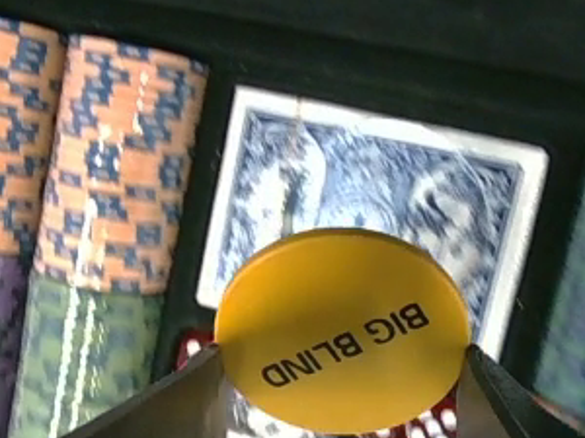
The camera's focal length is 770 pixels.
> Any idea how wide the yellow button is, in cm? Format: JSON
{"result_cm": 4.6}
